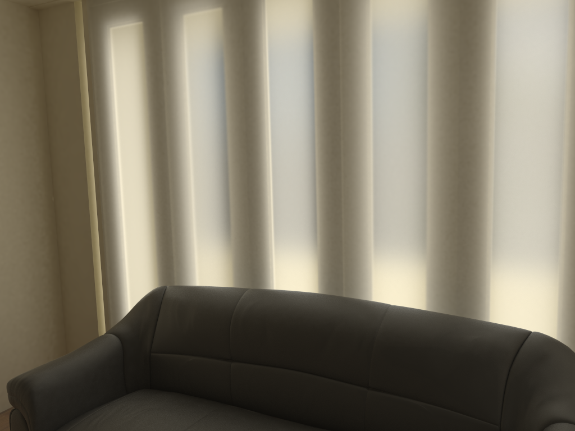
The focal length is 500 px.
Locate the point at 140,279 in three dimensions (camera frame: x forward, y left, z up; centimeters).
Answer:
(316, 93, -41)

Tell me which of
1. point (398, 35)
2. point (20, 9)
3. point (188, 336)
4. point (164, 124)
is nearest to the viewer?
point (398, 35)

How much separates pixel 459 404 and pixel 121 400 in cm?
153

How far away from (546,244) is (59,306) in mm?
3124

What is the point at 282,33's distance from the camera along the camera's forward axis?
2.50 m

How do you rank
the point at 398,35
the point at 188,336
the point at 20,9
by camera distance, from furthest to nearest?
the point at 20,9 > the point at 188,336 > the point at 398,35

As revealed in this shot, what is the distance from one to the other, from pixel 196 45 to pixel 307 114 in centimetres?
79

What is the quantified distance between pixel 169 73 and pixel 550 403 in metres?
2.44

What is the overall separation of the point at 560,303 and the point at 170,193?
6.87 feet

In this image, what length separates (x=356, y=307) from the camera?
2.20 metres

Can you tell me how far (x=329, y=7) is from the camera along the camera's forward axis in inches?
93.4

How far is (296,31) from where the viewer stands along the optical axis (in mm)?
2468

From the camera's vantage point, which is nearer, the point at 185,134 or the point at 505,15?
the point at 505,15

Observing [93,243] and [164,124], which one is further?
[93,243]

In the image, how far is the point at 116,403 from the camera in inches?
91.9

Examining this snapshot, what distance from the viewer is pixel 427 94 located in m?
2.21

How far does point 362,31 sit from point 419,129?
0.54 meters

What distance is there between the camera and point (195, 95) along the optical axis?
2795 mm

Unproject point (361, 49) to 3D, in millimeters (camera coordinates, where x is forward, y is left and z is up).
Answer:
(2327, -348, 775)

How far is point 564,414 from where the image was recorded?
1684mm

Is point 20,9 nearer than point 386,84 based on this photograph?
No

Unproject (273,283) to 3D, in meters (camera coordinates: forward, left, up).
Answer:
(2.70, 0.08, -0.37)

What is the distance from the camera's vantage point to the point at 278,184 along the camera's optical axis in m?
2.62
